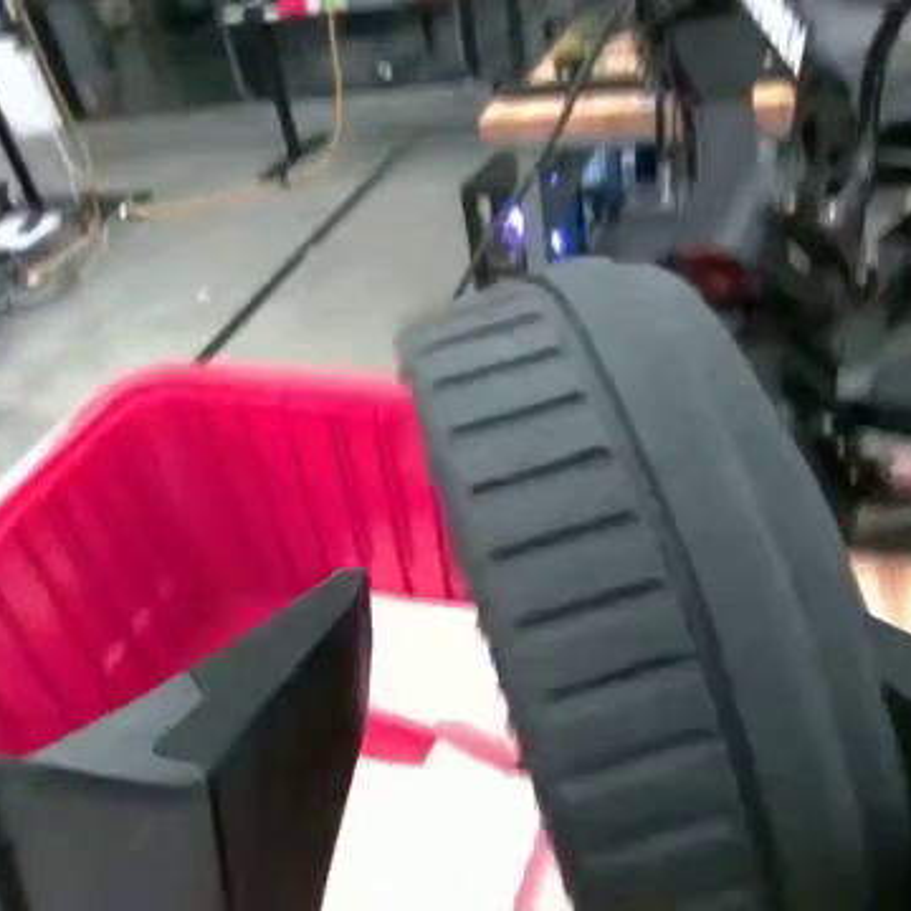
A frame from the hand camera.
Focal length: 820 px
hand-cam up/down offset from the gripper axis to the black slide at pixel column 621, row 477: up 1.2 inches
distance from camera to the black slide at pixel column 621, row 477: 2.6 inches
